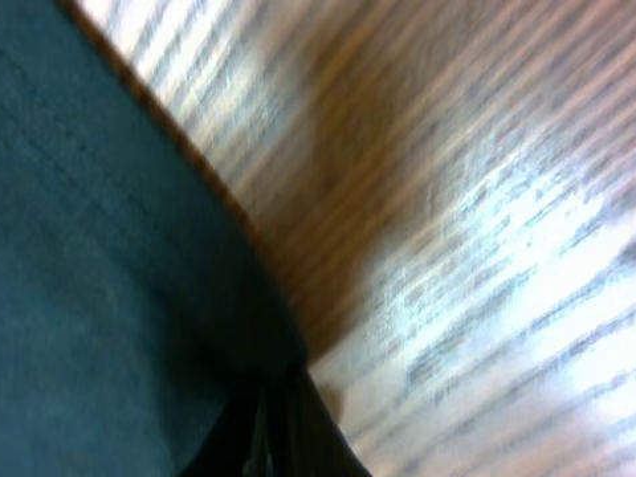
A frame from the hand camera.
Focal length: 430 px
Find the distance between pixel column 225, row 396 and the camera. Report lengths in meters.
0.096 m
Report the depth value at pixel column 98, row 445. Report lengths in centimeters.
10.7 cm
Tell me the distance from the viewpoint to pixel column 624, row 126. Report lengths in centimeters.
6.9 cm
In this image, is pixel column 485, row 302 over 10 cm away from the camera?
no
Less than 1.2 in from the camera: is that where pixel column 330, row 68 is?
no
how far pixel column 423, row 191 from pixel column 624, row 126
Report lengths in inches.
1.2 in
